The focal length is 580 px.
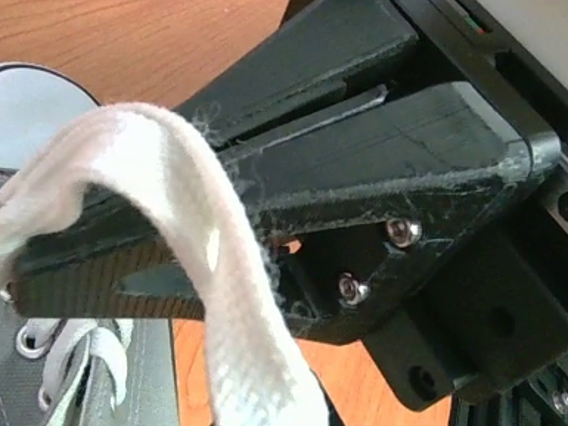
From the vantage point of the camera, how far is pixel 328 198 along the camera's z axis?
8.6cm

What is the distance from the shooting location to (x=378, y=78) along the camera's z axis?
105mm

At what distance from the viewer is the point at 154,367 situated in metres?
0.174

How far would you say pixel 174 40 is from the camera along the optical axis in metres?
0.327

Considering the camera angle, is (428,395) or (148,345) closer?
(428,395)

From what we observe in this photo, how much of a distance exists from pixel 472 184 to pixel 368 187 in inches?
0.69

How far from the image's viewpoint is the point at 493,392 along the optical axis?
0.122 metres

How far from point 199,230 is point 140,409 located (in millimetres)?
99

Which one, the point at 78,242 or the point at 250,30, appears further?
the point at 250,30

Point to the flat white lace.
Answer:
(236,327)

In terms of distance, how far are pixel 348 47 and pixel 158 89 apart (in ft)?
0.706

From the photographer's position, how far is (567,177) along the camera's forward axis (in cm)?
10.3

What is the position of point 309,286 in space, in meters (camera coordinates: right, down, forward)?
(0.005, 0.016, 0.124)

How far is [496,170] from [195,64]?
0.265 m

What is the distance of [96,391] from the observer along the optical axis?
13.4 centimetres

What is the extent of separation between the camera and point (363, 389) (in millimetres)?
288

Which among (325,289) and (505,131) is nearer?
(505,131)

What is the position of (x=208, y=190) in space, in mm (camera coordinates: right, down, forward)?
(-10, -3, 78)
